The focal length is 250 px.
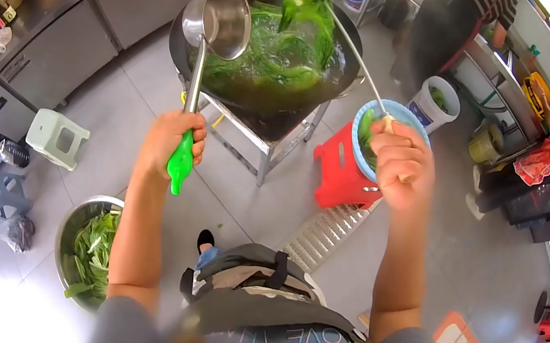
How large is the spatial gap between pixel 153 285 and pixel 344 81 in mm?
724

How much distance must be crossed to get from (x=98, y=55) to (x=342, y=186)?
1.629 m

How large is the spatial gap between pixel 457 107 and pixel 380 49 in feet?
2.965

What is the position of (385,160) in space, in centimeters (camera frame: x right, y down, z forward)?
(12.5, -1.1, 26.8)

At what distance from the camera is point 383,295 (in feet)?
1.070

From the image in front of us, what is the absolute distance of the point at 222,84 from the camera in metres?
0.685

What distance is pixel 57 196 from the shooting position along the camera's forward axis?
116.7 centimetres

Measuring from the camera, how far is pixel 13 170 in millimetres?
1027

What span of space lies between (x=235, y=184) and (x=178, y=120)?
1123 mm

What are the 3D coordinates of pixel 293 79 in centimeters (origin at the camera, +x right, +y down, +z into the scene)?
(5.9, -27.2, 71.9)

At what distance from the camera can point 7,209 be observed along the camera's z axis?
0.999 metres

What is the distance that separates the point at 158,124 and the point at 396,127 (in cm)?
28.6

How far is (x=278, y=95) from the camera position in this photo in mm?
698

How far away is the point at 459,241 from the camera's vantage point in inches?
54.16

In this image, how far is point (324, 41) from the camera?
0.611 metres

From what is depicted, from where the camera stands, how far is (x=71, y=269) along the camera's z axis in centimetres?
108.5

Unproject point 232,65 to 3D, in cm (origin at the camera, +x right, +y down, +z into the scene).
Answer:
(-12.3, -31.9, 70.4)

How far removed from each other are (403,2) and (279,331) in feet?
8.892
